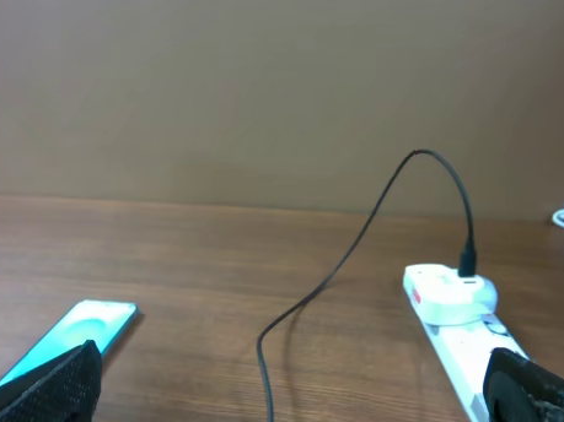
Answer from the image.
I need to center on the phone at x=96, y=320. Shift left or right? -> That's left.
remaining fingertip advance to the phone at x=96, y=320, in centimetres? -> Around 23.5 cm forward.
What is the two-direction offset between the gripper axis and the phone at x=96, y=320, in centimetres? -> Shift 19.2 cm left and 17.7 cm down.
